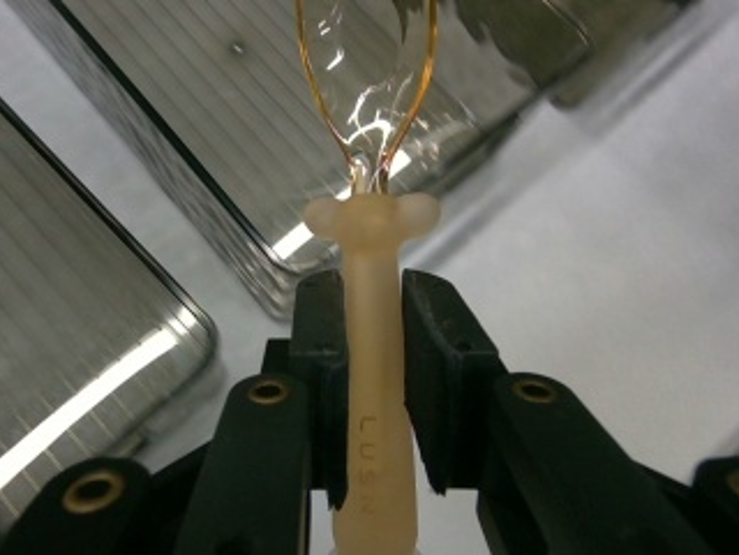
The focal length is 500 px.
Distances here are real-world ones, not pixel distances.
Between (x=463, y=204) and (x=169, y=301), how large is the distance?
147 mm

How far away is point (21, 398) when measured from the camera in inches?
7.26

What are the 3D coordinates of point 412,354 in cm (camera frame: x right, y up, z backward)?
(0.7, -1.3, -8.7)

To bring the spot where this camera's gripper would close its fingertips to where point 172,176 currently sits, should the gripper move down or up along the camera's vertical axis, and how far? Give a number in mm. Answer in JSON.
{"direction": "up", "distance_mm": 47}

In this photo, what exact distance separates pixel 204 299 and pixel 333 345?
15.1 cm

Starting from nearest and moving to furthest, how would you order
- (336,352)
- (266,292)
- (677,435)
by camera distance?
(336,352) → (266,292) → (677,435)

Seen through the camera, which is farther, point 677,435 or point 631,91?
point 631,91

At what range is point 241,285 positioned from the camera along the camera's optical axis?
218 mm

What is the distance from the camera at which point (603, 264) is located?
26.0cm

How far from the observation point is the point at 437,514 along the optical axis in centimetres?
20.6

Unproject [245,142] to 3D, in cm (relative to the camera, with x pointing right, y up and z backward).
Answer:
(-6.0, 6.5, -23.8)

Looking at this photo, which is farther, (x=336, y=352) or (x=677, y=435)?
(x=677, y=435)

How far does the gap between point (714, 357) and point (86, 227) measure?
0.987 ft

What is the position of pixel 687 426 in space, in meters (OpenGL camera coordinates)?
(0.146, -0.069, -0.242)

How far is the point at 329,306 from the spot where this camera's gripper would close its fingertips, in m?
0.03

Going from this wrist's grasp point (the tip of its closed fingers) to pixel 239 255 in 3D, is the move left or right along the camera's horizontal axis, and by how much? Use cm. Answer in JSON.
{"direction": "left", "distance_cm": 4.9}

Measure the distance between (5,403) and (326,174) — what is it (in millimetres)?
166

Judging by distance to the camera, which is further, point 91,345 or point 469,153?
point 91,345

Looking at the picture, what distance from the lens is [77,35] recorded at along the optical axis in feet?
0.53

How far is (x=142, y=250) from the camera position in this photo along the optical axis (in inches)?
8.36

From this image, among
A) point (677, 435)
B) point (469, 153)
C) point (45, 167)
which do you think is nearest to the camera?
point (469, 153)

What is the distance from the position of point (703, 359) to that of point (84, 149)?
1.021 feet

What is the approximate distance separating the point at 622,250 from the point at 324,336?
0.23 m

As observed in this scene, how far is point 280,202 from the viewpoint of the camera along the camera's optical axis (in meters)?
0.23

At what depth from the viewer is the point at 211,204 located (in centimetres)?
16.3

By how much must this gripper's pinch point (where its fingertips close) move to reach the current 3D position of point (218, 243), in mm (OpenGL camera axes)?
(-63, 21, -89)

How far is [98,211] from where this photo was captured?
0.21m
